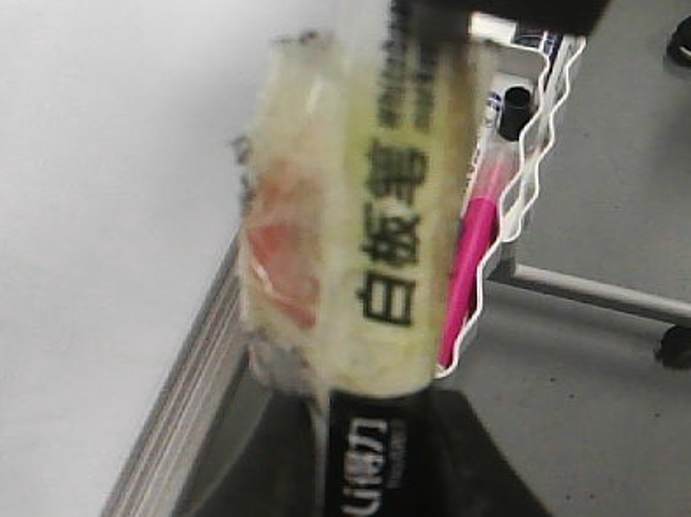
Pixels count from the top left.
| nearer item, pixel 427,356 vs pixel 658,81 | pixel 427,356 |
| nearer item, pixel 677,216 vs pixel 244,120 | pixel 244,120 |
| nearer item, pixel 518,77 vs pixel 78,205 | pixel 78,205 |
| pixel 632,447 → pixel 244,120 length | 897mm |
